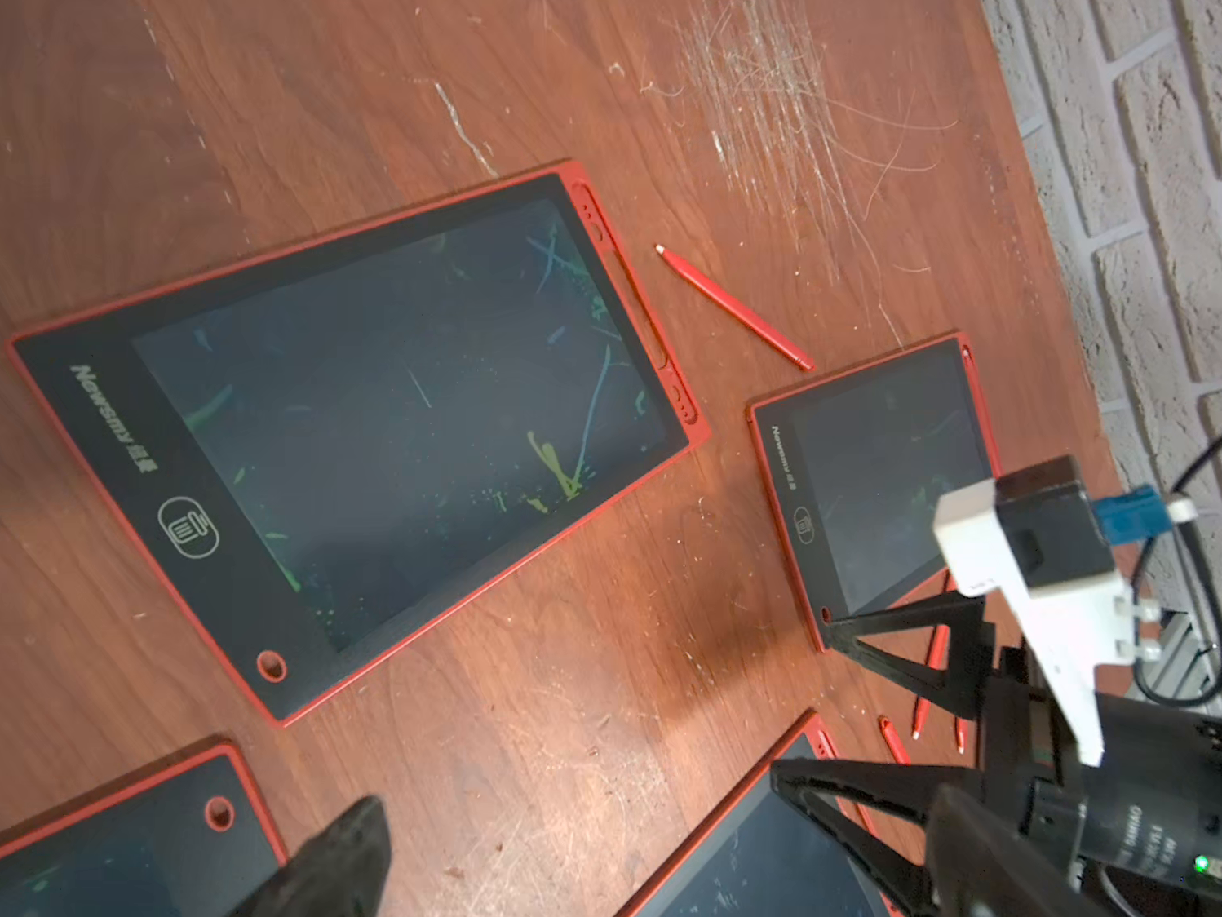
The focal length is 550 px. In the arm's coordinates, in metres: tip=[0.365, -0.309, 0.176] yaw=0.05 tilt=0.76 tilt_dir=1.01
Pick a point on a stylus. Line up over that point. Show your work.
Stylus: at (679, 263)
Spot straight below the gripper: (488, 670)
Error right in the image ~ 0.089 m
Error up in the image ~ 0.190 m
Image right, in the arm's axes = (cos(yaw), sin(yaw)) = (cos(0.05), sin(0.05)) = (0.999, 0.050)
Image up, in the arm's axes = (-sin(yaw), cos(yaw)) = (-0.050, 0.999)
Move = error right * image right + error up * image up = 0.089 * (0.999, 0.050) + 0.190 * (-0.050, 0.999) = (0.079, 0.194) m
Target = tip + move = (0.365, -0.309) + (0.079, 0.194) = (0.444, -0.115) m
Distance to move = sqrt(0.079**2 + 0.194**2) = 0.209 m
Already lined up (within 0.02 m)? 0.209 >= 0.02, so no
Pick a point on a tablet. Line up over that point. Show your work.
Tablet: at (347, 418)
Spot straight below the gripper: (488, 670)
Error right in the image ~ -0.057 m
Error up in the image ~ 0.094 m
Image right, in the arm's axes = (cos(yaw), sin(yaw)) = (cos(0.05), sin(0.05)) = (0.999, 0.050)
Image up, in the arm's axes = (-sin(yaw), cos(yaw)) = (-0.050, 0.999)
Move = error right * image right + error up * image up = -0.057 * (0.999, 0.050) + 0.094 * (-0.050, 0.999) = (-0.062, 0.091) m
Target = tip + move = (0.365, -0.309) + (-0.062, 0.091) = (0.303, -0.218) m
Distance to move = sqrt((-0.062)**2 + 0.091**2) = 0.110 m
Already lined up (within 0.02 m)? 0.110 >= 0.02, so no
